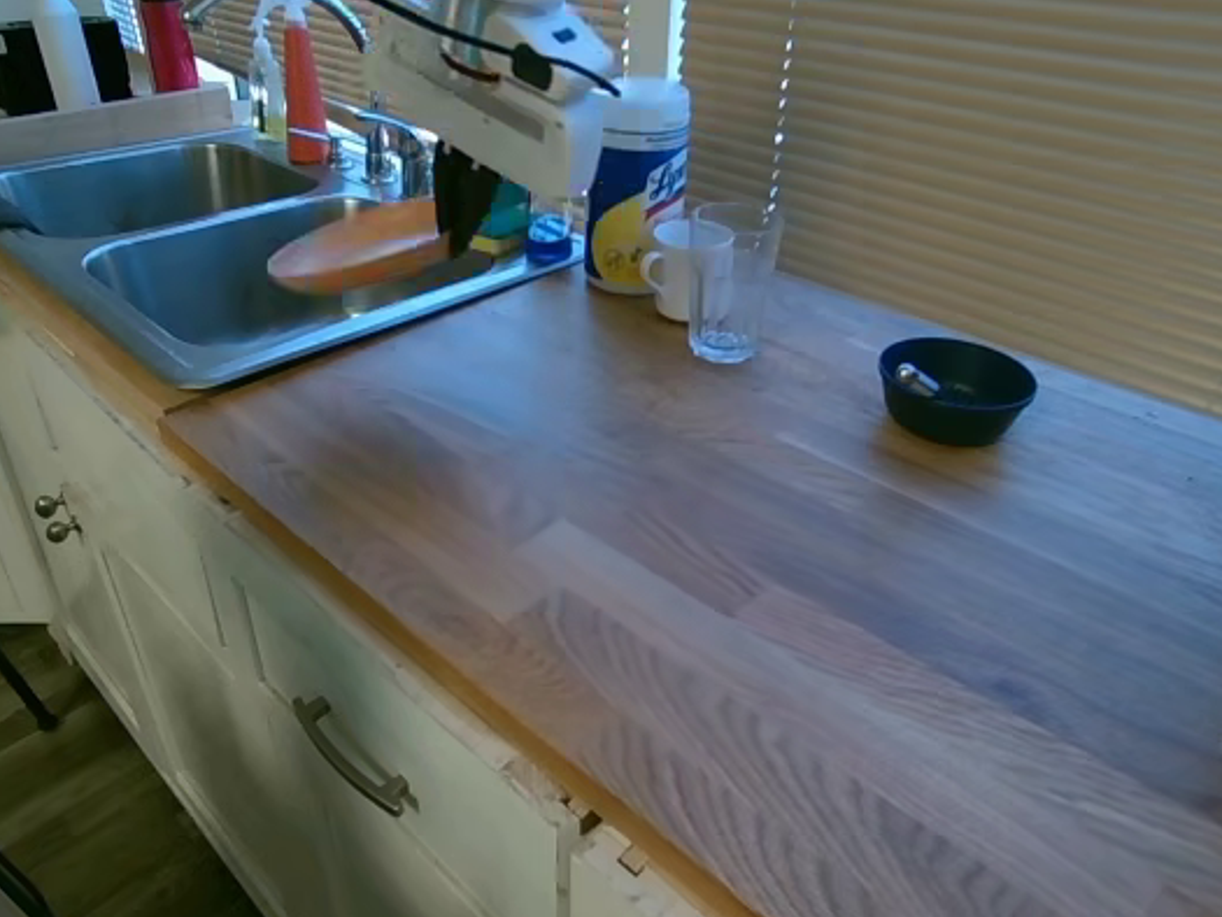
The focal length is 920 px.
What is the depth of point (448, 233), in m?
0.731
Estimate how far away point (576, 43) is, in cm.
59.8
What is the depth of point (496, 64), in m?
0.596
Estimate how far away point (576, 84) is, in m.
0.586
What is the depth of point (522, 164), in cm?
64.7
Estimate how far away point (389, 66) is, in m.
0.673
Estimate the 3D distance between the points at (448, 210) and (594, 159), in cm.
14.1
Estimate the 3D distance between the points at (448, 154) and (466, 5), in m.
0.130
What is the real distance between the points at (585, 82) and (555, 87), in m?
0.021
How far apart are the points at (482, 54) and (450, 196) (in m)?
0.136
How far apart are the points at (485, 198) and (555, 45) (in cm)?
14.9
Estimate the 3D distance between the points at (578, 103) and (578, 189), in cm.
5.9
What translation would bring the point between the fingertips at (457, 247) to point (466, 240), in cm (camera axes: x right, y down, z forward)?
0.9, -0.3, -1.5
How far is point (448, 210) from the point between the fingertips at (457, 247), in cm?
3.8
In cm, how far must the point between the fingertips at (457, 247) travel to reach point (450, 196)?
5.0
